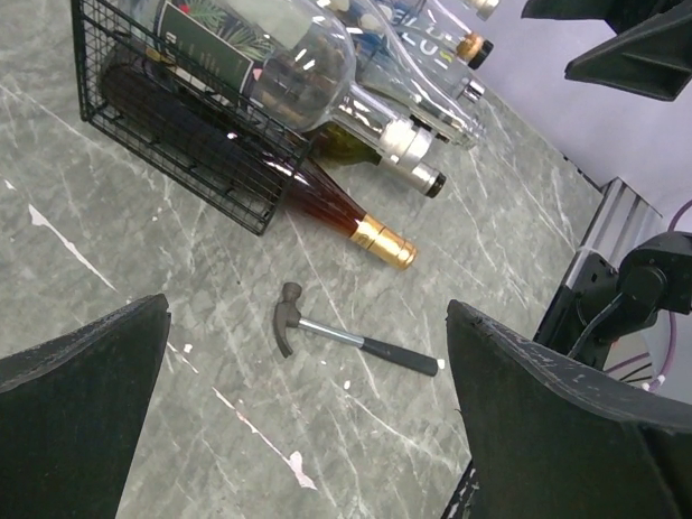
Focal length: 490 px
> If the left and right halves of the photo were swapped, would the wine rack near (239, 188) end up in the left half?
no
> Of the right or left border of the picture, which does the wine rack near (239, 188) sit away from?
right
